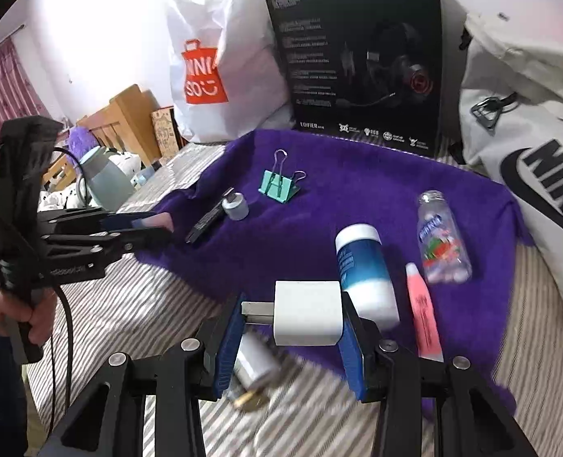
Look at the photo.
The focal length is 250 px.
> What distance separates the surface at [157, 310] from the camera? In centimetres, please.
Roughly 22.0 centimetres
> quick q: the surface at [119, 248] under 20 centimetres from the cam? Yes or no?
Yes
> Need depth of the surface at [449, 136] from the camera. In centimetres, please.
Roughly 26.9 centimetres
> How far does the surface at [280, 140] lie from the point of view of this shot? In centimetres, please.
Roughly 30.9 centimetres
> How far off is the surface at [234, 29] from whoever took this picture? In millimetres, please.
Roughly 235 millimetres
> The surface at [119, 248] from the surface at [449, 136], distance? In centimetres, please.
Roughly 38.7 centimetres
